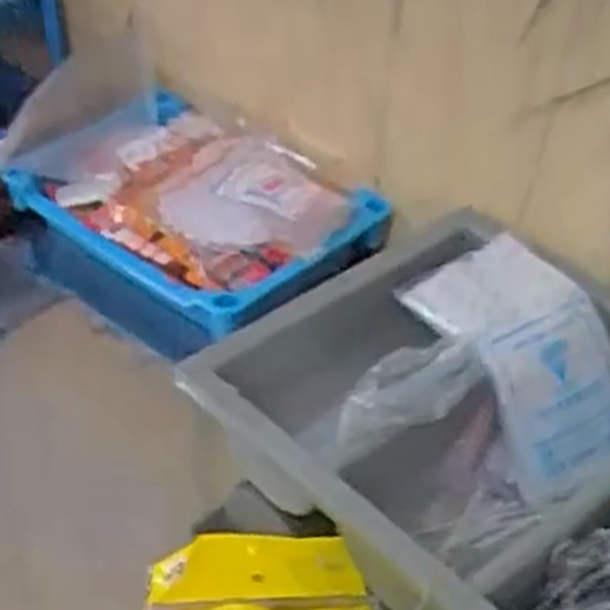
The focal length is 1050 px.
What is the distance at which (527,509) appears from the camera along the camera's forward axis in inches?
27.84

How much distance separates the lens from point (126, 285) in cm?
89.4

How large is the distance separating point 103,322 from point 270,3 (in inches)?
12.79

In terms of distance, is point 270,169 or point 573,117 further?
point 270,169

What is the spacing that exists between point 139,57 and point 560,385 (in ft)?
2.146

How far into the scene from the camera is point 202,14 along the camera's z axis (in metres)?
1.002

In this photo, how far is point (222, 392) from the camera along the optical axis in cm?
67.6

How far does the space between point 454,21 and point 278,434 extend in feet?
1.181

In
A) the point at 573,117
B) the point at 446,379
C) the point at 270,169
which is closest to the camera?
the point at 446,379

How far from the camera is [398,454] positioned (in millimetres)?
682

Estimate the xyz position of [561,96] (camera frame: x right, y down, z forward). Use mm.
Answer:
(178, -144, 767)

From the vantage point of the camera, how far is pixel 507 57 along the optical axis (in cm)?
81.2

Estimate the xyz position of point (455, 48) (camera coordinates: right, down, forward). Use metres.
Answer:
(0.114, -0.194, 0.842)

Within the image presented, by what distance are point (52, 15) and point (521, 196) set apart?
18.99 inches

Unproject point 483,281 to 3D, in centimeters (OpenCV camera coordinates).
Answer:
(12.4, -1.5, 74.9)

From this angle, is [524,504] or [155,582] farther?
[524,504]

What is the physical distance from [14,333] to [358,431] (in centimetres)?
53.4

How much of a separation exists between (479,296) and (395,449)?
5.15 inches

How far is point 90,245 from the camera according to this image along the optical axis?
91.3 centimetres

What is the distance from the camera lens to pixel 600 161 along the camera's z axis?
77.1cm

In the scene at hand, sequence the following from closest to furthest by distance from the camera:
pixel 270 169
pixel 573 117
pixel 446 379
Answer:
pixel 446 379 → pixel 573 117 → pixel 270 169

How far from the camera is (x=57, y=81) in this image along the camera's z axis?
1.106 metres

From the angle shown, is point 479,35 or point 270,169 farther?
point 270,169
